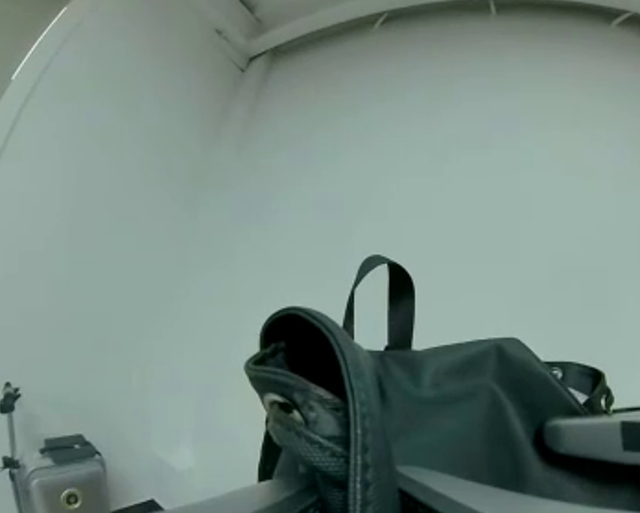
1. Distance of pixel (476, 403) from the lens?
Approximately 0.14 m.
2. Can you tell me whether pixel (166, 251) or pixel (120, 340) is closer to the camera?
Pixel (120, 340).
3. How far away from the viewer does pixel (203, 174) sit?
Approximately 1.57 m.
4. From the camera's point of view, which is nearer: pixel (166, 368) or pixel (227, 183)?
Pixel (166, 368).
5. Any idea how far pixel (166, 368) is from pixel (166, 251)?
Approximately 0.59 m.
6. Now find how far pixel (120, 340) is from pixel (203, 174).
Approximately 0.95 m.
